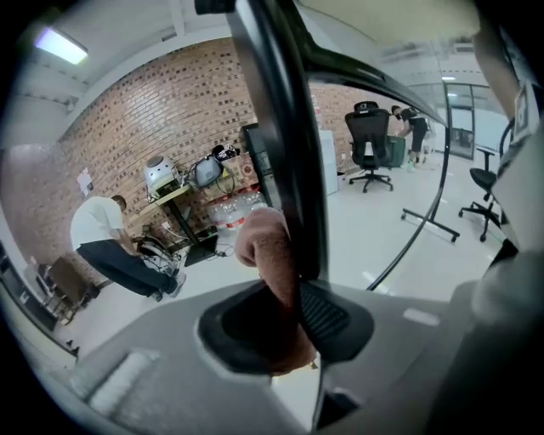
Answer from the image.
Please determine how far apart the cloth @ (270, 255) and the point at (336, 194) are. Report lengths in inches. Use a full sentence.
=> The cloth @ (270, 255) and the point at (336, 194) sit about 67.9 inches from each other.
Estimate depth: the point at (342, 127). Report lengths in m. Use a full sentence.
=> The point at (342, 127) appears at a camera distance of 1.726 meters.
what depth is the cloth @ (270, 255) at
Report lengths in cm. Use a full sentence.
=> In camera coordinates, the cloth @ (270, 255) has a depth of 9.7 centimeters.
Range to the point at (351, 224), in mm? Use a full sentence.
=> The z-distance from the camera to the point at (351, 224) is 1055 millimeters.
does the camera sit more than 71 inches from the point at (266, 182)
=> No
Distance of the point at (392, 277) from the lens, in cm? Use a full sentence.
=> Along the camera's viewing axis, the point at (392, 277) is 56.4 centimeters out.
